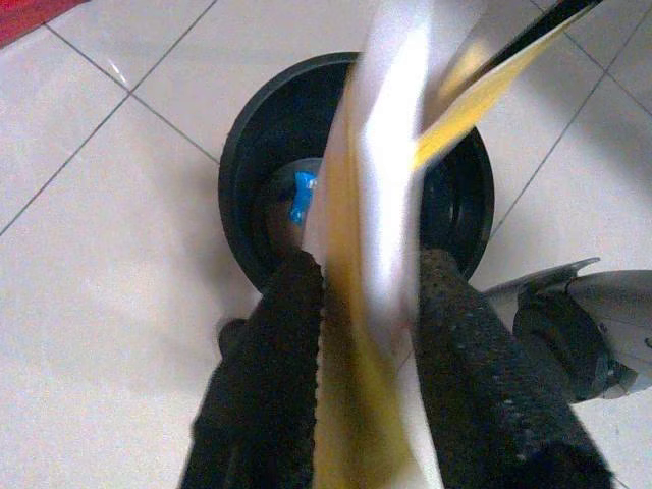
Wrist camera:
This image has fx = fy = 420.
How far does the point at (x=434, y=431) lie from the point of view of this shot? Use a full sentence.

The distance between the lens and the point at (x=434, y=431) is 7.0cm.

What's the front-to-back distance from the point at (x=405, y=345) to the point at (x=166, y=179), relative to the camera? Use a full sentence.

In this image, the point at (x=166, y=179) is behind the point at (x=405, y=345) by roughly 48.6cm.

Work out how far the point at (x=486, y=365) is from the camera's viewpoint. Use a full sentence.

As far as I can tell, the point at (x=486, y=365) is 6.2cm from the camera.

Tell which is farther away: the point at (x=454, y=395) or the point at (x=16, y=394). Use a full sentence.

Of the point at (x=454, y=395) and the point at (x=16, y=394), the more remote from the camera is the point at (x=16, y=394).

